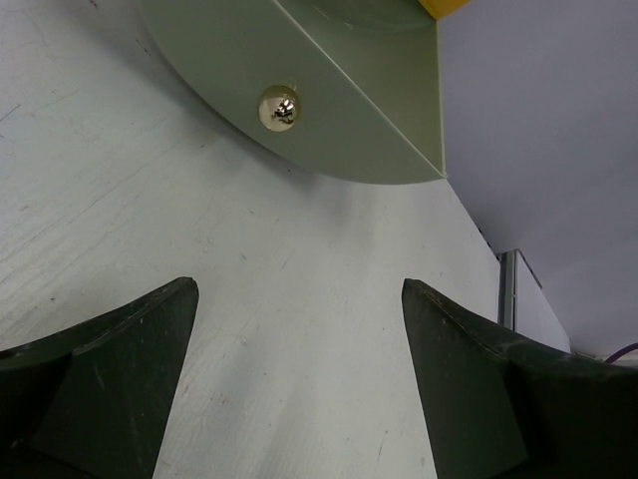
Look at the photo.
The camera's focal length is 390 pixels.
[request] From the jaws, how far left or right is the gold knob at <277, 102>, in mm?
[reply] About 13 millimetres to the left.
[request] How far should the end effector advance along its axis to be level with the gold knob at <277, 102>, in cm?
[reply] Roughly 10.0 centimetres.
